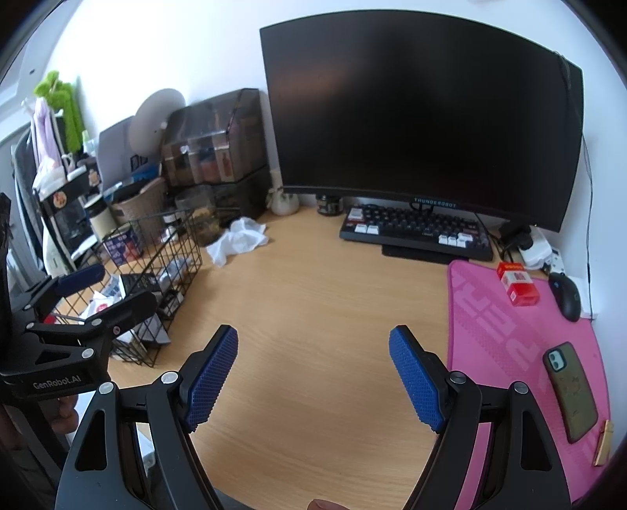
Who is nearer to the camera, the spot at pixel (434, 145) or the spot at pixel (229, 122)?
The spot at pixel (434, 145)
i need the depth for the spot at pixel (368, 62)
Around 24.9 cm
Estimate depth: the spot at pixel (479, 169).
Around 28.7 cm
camera to the spot at pixel (453, 346) distance pls
Around 25.6 cm
Please tell me the depth of the spot at pixel (321, 125) as seen from the camera.
Around 33.9 cm
